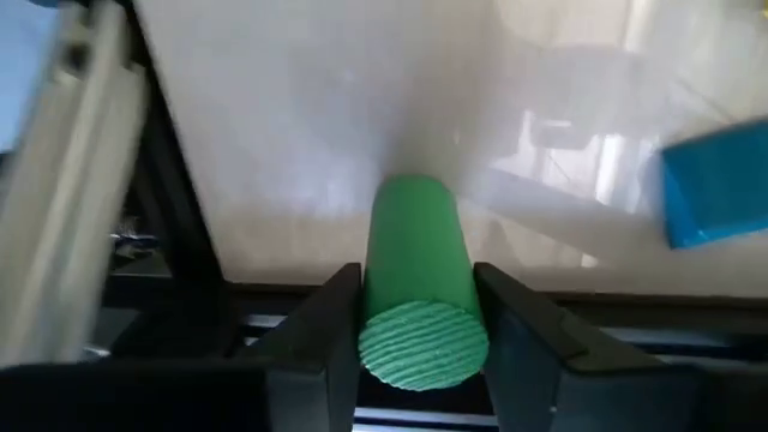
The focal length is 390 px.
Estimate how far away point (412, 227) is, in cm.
10.3
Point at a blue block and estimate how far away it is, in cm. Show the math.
Pixel: (715, 166)
Edges: (712, 134), (724, 237)
Apparent span = √((724 − 712)² + (237 − 134)²) = 104 px
Actual span ≈ 3.1 cm
Depth = focal length × actual span / apparent span = 390 × 3.1 / 104 = 11.6 cm
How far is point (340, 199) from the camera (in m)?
0.144
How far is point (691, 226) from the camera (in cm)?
11.7
